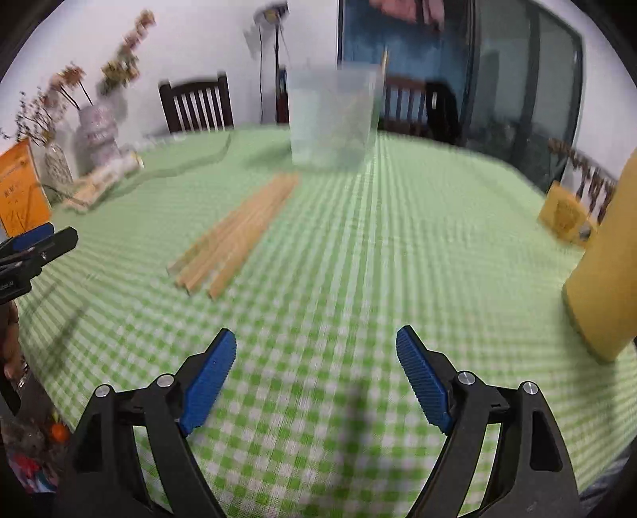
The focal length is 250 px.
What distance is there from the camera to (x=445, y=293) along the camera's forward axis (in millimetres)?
194

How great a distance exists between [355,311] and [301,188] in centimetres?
21.1

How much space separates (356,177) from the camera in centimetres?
36.7

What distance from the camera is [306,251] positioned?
0.23 metres

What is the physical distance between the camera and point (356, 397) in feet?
0.44

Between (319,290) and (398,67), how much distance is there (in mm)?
3201

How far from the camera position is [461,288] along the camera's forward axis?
19.8 centimetres

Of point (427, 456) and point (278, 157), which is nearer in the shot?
point (427, 456)

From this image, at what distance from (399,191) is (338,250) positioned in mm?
173

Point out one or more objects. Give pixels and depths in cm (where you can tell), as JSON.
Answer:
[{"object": "chopsticks", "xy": [235, 235], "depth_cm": 24.5}, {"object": "container", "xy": [333, 120], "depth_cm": 33.4}, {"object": "tall yellow cylinder", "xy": [609, 263]}, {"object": "orange box", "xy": [20, 187]}]

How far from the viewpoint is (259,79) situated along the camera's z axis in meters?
1.41

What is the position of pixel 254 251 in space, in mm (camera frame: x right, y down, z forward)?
(-59, -12, 232)

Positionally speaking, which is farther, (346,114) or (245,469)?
(346,114)

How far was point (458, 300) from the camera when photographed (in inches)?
7.39

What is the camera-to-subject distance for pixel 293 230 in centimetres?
25.7

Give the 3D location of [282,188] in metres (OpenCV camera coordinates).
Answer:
(-0.046, -0.105, 0.326)

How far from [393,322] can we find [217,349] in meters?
0.13

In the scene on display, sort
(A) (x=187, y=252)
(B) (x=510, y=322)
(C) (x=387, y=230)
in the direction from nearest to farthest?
(B) (x=510, y=322) → (A) (x=187, y=252) → (C) (x=387, y=230)
